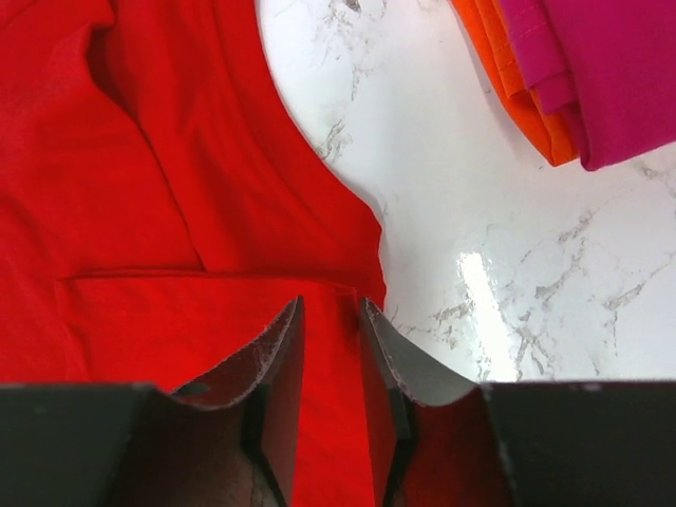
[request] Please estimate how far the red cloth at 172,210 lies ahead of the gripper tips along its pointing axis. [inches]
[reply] That'd be 2.5 in.
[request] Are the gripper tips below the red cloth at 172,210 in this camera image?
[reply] Yes.
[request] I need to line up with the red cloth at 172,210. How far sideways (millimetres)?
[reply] 76 mm left, approximately.
